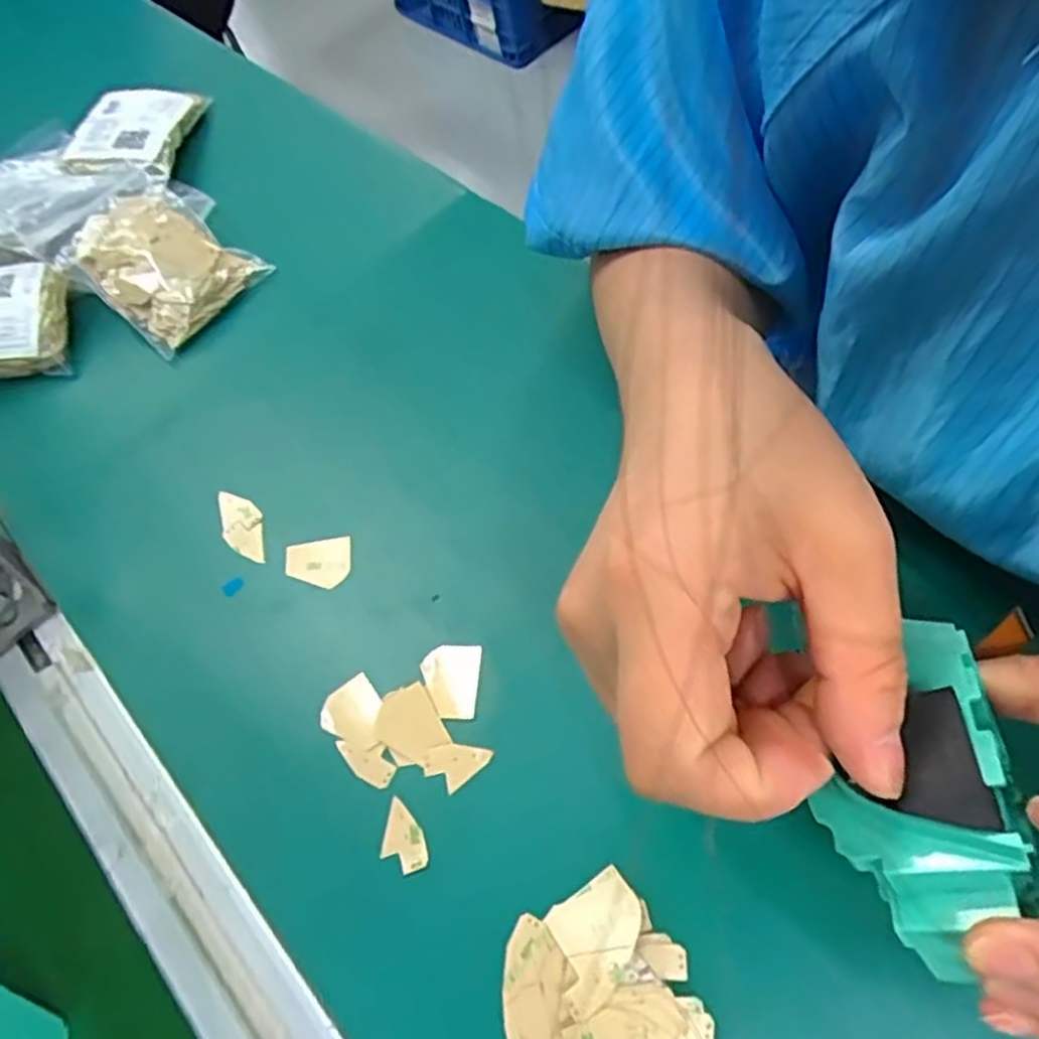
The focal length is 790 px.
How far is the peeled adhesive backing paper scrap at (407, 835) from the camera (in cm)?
28.7
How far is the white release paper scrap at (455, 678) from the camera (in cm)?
31.2
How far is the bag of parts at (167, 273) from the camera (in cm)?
43.9
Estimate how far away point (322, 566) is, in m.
0.35
